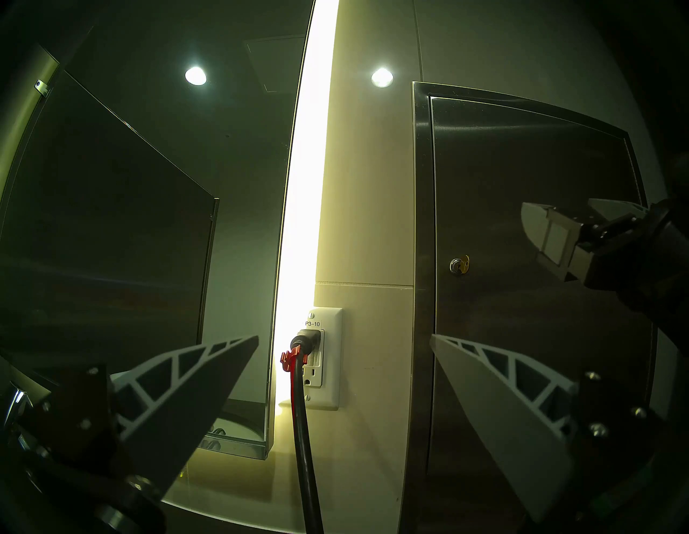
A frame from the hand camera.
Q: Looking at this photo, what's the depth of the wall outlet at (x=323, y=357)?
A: Approximately 306 mm.
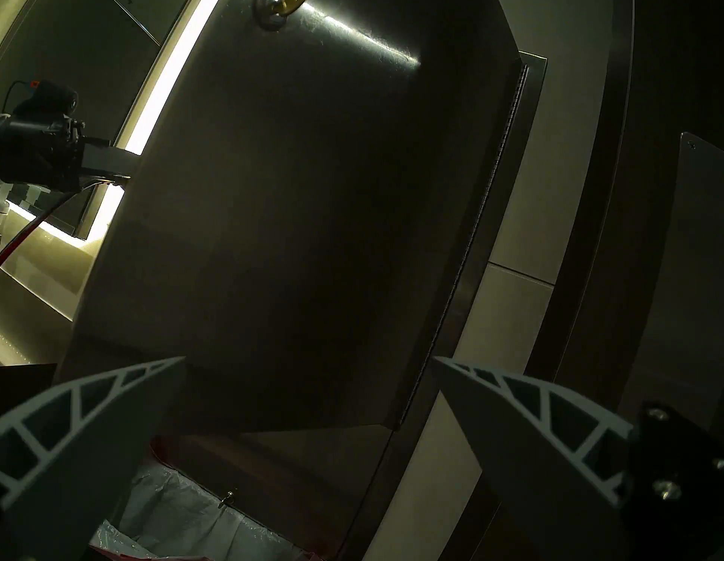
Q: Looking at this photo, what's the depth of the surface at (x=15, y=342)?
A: Approximately 465 mm.
